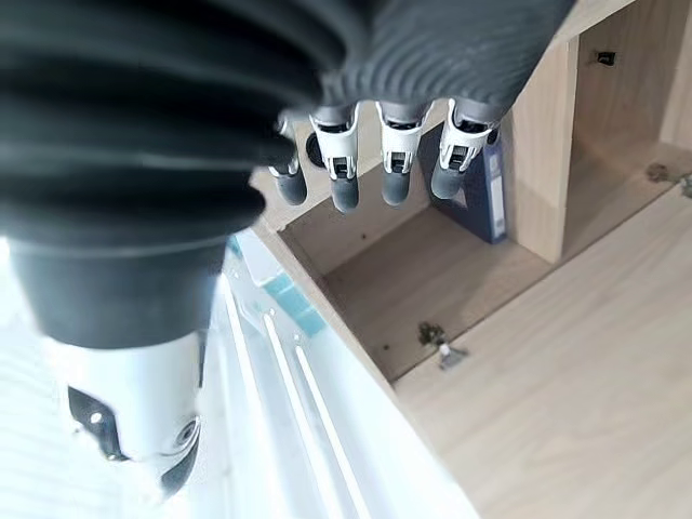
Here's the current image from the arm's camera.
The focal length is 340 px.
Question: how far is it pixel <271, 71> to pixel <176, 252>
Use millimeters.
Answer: 49 mm

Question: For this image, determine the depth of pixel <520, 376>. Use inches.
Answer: 21.7 in

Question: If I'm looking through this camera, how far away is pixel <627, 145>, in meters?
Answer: 0.694 m

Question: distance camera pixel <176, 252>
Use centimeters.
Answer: 8.8 cm

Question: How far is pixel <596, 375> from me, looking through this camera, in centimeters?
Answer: 53.1 cm

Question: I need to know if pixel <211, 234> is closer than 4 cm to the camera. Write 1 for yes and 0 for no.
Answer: 0

